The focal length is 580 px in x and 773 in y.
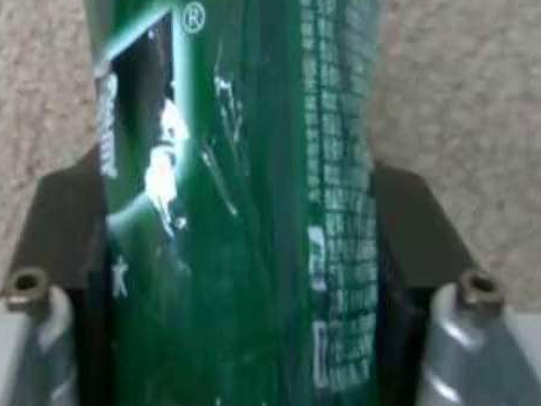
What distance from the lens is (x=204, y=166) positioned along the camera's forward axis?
8.5cm

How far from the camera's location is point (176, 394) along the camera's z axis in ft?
0.28

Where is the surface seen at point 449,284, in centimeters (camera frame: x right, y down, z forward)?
(2.6, 0.9, 9.2)

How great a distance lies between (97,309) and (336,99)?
0.144ft

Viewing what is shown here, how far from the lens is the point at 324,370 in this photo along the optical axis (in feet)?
0.29

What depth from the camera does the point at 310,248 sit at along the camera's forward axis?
0.288 feet

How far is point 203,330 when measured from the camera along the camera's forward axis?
8.5 centimetres

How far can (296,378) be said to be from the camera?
0.09 m

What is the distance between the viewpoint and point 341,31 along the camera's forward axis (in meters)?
0.09

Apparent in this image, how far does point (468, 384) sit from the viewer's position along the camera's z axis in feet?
0.28

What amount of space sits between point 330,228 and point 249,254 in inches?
0.51

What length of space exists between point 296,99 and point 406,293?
1.08 inches

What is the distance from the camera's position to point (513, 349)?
0.263 ft

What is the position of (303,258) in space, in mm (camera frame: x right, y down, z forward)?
(4, 6, 87)

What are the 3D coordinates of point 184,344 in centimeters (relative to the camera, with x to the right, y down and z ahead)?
(-1.3, 1.6, 8.5)

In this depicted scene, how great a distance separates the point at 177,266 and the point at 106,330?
0.048ft

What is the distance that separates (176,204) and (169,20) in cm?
2.1
